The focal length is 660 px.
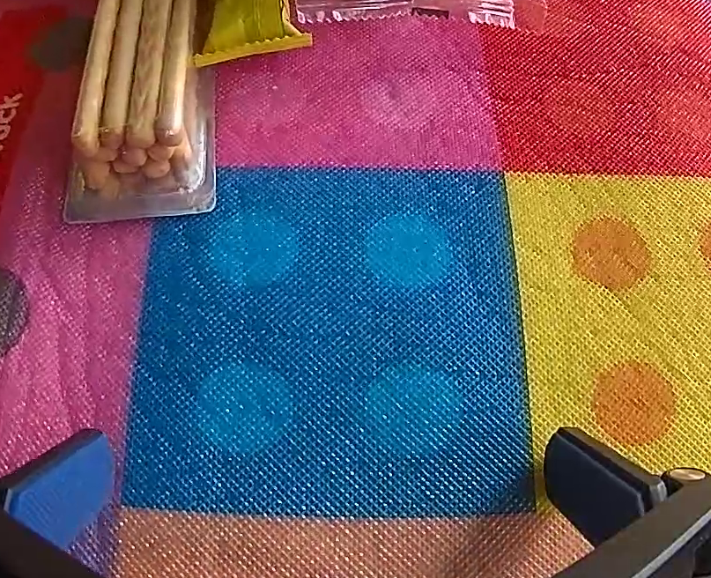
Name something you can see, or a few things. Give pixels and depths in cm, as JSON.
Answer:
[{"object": "mat", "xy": [329, 300], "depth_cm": 16.8}]

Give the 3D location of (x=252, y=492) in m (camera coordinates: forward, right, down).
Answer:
(0.146, -0.023, 0.046)

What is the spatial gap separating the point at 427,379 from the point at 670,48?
158mm

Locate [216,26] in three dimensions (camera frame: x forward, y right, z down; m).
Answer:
(0.191, -0.042, -0.081)

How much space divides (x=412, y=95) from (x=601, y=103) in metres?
0.06

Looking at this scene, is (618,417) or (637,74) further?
(637,74)

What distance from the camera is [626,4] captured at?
0.23 meters

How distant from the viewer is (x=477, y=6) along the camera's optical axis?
0.22 metres

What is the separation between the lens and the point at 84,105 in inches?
6.67

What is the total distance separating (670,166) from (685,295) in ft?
0.15

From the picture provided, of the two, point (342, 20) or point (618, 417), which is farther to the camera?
point (342, 20)

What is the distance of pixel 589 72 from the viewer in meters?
0.21

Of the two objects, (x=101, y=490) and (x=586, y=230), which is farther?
(x=586, y=230)

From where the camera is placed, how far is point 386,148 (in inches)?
7.48

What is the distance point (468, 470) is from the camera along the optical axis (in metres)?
0.15

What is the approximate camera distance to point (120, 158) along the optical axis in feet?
0.57

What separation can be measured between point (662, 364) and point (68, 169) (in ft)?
0.58

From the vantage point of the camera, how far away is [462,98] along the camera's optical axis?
0.656ft
